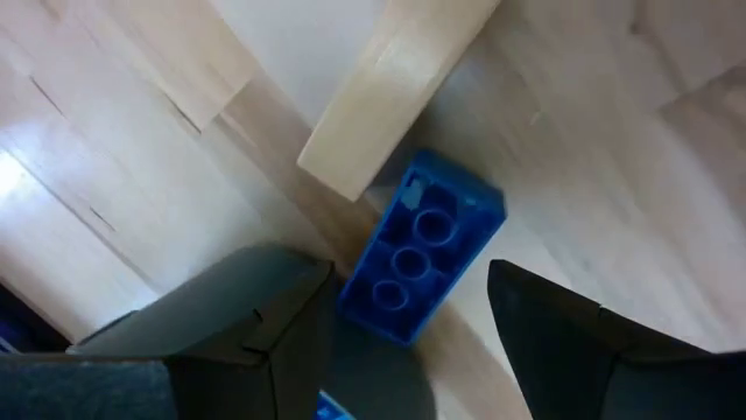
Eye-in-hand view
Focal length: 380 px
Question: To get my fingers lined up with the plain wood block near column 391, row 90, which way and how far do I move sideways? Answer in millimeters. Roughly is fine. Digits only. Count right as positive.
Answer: -6

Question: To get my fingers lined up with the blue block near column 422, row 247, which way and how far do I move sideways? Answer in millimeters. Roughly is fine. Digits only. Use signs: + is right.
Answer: 5

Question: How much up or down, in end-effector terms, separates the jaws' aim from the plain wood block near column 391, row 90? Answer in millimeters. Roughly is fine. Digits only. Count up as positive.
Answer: 52

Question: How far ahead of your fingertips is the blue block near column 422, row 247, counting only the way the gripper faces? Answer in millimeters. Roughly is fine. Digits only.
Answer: 14

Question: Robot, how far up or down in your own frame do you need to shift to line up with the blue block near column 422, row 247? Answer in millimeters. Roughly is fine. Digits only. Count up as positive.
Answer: 3

